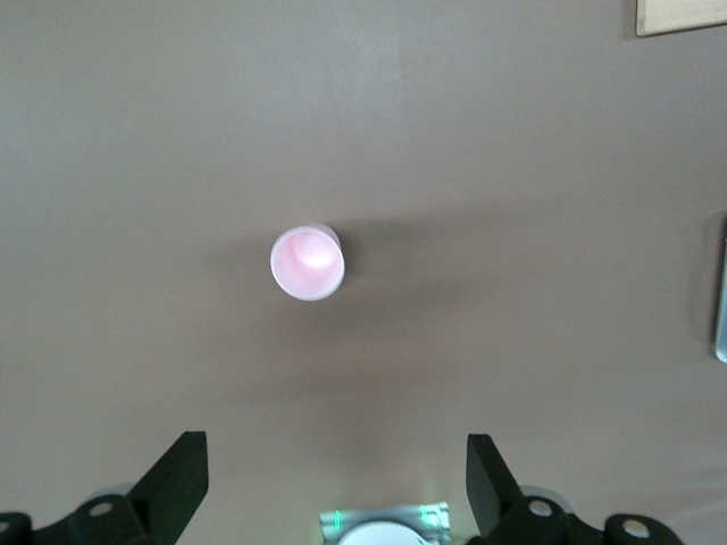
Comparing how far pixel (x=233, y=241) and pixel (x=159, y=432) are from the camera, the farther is pixel (x=159, y=432).
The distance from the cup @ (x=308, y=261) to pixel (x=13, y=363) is 0.422m.
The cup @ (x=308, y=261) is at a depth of 0.533m.
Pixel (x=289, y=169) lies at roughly 0.503m from the camera.
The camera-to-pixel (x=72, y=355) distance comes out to 0.574m.
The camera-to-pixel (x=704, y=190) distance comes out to 0.513m.
